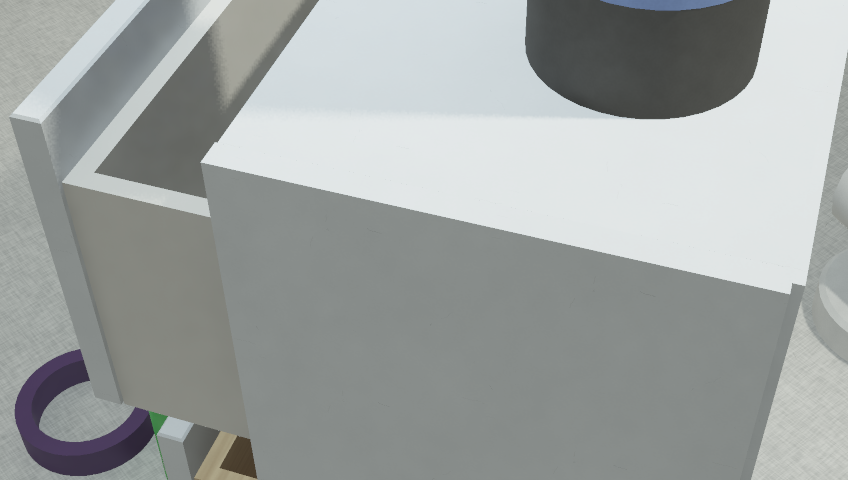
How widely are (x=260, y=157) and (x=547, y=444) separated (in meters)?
0.133

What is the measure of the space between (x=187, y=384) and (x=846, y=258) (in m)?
0.653

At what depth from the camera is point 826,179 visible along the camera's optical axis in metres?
1.111

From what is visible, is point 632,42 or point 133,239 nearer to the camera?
point 632,42

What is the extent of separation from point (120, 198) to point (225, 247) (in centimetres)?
5.1

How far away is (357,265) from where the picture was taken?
0.388 meters

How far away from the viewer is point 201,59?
0.500 metres

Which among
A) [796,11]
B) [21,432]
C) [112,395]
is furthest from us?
[21,432]

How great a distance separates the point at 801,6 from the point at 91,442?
62.0cm

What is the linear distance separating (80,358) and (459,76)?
613mm

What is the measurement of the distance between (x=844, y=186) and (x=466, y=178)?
0.611 m

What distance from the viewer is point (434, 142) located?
38.6 cm

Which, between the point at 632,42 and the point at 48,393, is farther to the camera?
the point at 48,393

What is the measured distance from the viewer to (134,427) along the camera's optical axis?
897mm

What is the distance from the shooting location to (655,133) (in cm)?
38.8

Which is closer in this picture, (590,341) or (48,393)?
(590,341)

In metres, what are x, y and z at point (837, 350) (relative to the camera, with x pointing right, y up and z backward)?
(0.312, -0.083, -0.961)

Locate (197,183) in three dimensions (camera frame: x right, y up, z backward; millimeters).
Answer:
(-93, 23, -522)

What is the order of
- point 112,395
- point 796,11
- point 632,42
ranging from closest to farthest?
1. point 632,42
2. point 796,11
3. point 112,395

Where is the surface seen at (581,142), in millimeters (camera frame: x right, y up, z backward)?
(48, 30, -385)

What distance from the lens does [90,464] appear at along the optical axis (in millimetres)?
889

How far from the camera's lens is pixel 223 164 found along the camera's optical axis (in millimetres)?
379

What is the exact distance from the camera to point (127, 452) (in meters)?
0.900
